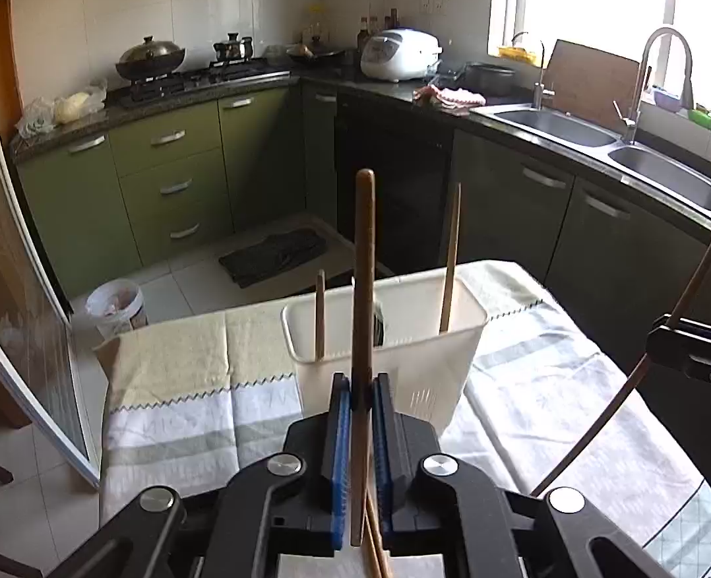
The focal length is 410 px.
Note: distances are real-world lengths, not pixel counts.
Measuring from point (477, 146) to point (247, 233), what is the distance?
4.166 ft

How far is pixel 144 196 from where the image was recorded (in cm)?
147.9

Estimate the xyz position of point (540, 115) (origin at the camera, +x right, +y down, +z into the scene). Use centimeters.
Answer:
(63.3, -59.5, 119.7)

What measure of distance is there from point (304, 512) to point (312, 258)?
1.79m

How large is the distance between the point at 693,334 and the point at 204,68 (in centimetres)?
214.9

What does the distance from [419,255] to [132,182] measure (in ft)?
3.83

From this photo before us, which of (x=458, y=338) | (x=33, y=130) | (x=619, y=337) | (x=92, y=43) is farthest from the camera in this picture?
(x=92, y=43)

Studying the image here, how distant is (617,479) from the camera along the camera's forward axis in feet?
1.04

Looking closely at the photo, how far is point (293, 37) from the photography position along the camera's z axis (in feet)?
6.46

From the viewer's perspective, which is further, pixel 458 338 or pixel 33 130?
pixel 33 130

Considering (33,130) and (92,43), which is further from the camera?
(92,43)

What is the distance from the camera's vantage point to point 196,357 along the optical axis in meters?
0.45

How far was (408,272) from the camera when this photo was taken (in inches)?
61.80

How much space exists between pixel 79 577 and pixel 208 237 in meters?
1.88

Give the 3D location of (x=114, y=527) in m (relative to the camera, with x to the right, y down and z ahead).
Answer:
(-0.044, 0.044, 0.055)

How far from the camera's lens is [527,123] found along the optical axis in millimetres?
1206

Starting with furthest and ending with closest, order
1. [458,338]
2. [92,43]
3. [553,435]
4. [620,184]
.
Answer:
[92,43], [620,184], [553,435], [458,338]

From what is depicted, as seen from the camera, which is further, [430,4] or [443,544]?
[430,4]

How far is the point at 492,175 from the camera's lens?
104.4cm

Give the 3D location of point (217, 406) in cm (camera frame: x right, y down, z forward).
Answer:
(-14.6, 12.4, 40.0)

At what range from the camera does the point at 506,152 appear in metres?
0.97

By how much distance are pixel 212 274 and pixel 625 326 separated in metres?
1.62

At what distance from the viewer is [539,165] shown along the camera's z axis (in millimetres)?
907
